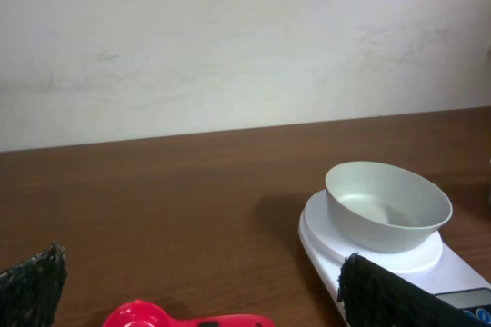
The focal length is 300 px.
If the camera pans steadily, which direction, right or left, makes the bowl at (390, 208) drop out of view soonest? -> Left.
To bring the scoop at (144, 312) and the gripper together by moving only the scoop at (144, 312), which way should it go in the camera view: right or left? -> Right.
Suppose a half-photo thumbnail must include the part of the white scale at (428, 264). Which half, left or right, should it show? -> Right.
